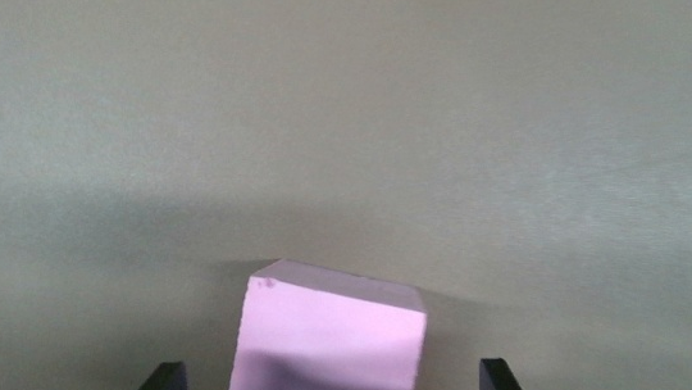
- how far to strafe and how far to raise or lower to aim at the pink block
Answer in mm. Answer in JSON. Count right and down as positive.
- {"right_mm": -2, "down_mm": -4}
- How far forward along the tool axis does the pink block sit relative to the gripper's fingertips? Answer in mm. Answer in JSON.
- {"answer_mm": 9}
